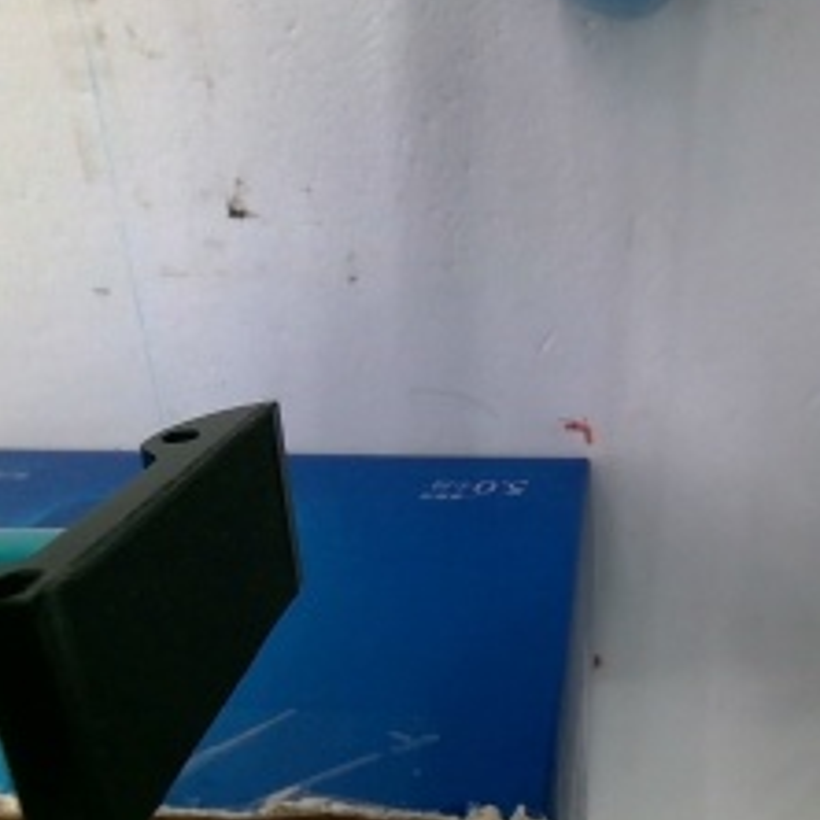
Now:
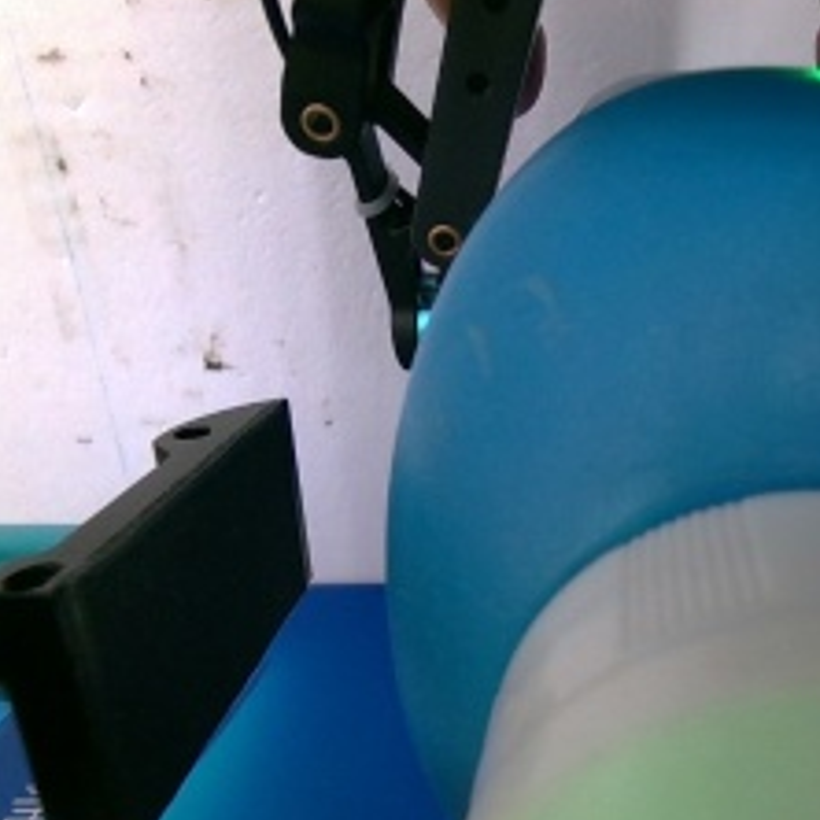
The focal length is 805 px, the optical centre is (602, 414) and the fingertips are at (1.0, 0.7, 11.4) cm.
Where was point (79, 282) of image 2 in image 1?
[103, 119]
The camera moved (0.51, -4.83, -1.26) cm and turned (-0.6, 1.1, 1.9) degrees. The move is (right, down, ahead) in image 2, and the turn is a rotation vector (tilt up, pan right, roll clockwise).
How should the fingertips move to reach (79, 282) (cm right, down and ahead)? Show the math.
Match in image 1: (103, 119)
Lens distortion: small
Corrected for the turn = (103, 119) rotated by (0.6, -1.1, -1.9) degrees = (70, 123)
Shift in y = 123 − 282 = -159 px
Pixels from centre = 123 − 414 = -291 px
Depth = (focal length × move down − pixels from centre × move ahead) / shift = (805 × (-4.83) − (-291) × (-1.26)) / (-159) = (-3888.15 − 366.66) / (-159) = -4254.81 / (-159) = 26.8 cm
Right of the camera ≈ -17.6 cm
Down from the camera ≈ -4.4 cm
From the fingertips = (right, down, depth) − fingertips = (-17.6, -4.4, 26.8) − (1.0, 0.7, 11.4) = (-18.6, -5.1, 15.4) cm
Between the fingers? no
